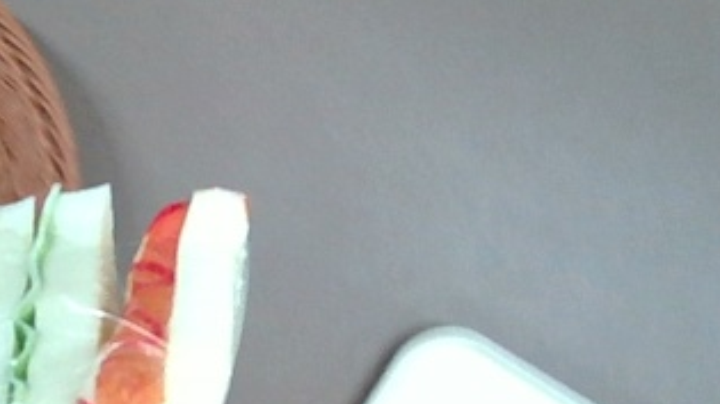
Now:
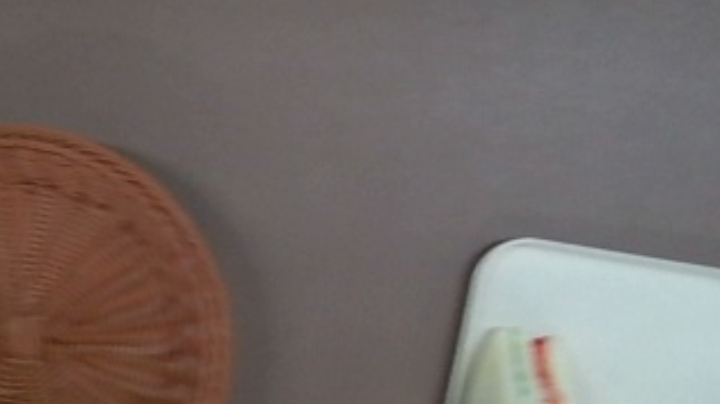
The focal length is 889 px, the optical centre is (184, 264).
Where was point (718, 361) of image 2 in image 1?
out of view
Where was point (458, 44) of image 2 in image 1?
[483, 71]
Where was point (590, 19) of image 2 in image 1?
[647, 105]
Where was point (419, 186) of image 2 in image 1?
[372, 221]
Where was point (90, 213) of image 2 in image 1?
out of view
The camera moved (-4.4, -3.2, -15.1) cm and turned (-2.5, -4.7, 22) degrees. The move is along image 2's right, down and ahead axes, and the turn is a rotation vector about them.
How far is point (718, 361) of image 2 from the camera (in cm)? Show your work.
Same point in image 1: out of view, so can't triangulate
Depth ≈ 61.0 cm
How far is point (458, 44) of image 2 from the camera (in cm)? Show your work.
Same point in image 1: (483, 71)
Lens distortion: small
Corrected for the turn = (483, 71) rotated by (2.5, 4.7, -22) degrees = (462, -92)
Parallax in y = -92 - 44 = -136 px
Pixels from centre = -92 - 264 = -356 px
Depth = (focal length * move down - pixels from centre * move ahead) / parallax = (889 * (-3.2) - (-356) * (-15.1)) / (-136) = (-2844.8 - 5375.6) / (-136) = -8220.4 / (-136) = 60.4 cm
